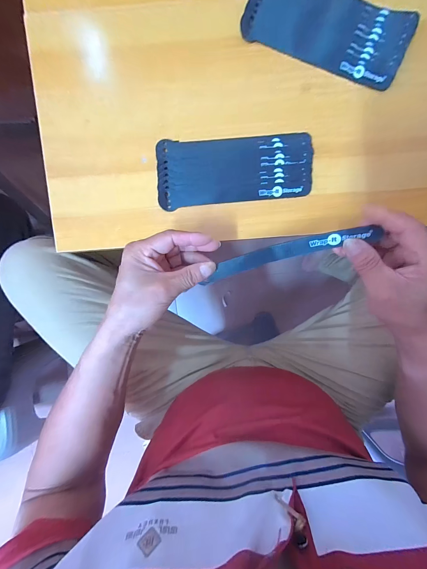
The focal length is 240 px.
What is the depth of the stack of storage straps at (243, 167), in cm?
31.6
